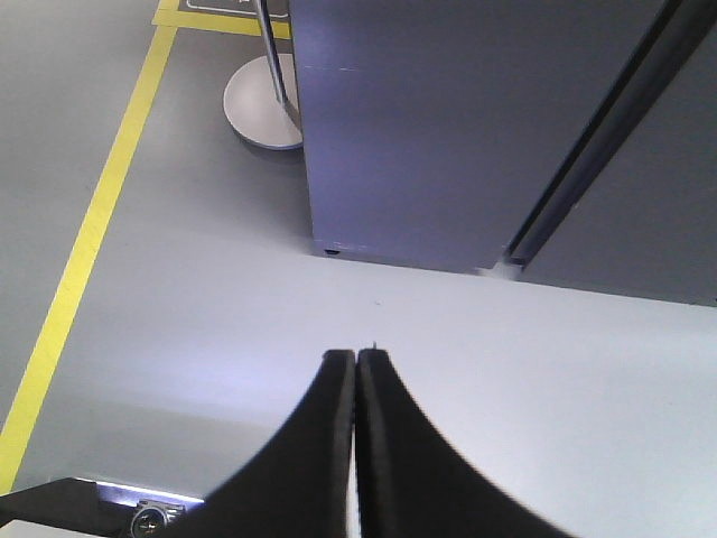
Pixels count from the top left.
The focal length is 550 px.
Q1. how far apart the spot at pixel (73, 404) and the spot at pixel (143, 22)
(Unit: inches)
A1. 37.5 in.

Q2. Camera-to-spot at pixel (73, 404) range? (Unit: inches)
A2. 40.9 in.

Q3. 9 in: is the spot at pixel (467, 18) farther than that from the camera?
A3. Yes.

